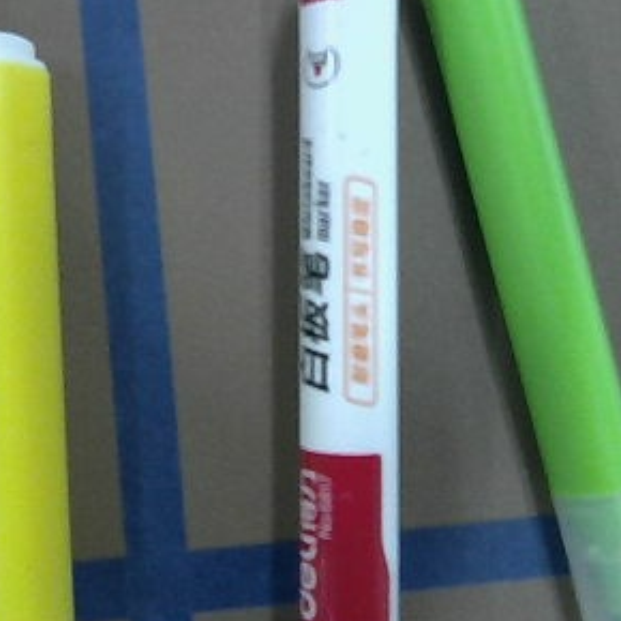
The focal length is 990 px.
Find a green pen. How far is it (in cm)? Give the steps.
Location: (596, 478)
Edges: (505, 323), (596, 299)
Size in pixels = √((596 − 505)² + (323 − 299)²) = 94 px
Real size ≈ 1.5 cm
Distance = focal length × real size / size in pixels = 990 × 1.5 / 94 = 15.8 cm
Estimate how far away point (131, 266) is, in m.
0.167
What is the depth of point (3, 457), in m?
0.151
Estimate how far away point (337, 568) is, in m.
0.142
